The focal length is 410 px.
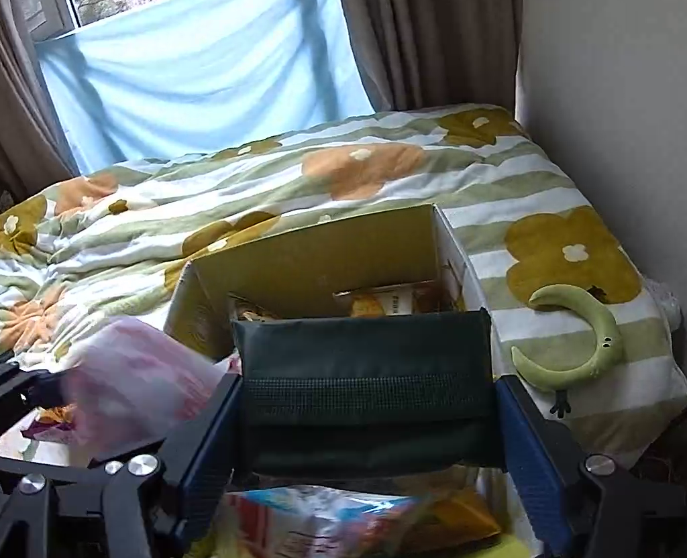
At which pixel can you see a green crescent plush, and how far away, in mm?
[605,350], 521 mm

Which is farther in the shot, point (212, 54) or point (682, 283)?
point (212, 54)

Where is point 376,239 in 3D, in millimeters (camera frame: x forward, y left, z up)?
(397, -32, 38)

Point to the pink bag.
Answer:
[132, 389]

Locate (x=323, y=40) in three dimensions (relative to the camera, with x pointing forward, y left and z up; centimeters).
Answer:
(132.8, 8.5, 86.6)

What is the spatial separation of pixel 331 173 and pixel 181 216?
41.0 centimetres

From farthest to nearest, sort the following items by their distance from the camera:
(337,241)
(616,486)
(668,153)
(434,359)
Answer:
(668,153)
(337,241)
(434,359)
(616,486)

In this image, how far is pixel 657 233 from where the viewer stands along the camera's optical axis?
2.281ft

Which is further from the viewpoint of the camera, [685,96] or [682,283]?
[682,283]

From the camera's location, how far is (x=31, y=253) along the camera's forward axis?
1.065 m

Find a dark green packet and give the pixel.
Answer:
(367,382)

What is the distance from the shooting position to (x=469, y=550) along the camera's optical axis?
0.672 feet

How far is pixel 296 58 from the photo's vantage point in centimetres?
136.2

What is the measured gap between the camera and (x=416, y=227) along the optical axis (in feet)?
1.272

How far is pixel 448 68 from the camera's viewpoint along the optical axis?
1.298 metres

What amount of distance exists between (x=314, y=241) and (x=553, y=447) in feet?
1.105

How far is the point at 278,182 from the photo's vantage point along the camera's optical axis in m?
1.025

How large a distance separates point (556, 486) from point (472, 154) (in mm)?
1014

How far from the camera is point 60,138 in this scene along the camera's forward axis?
1.339 metres

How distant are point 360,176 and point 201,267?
651 mm
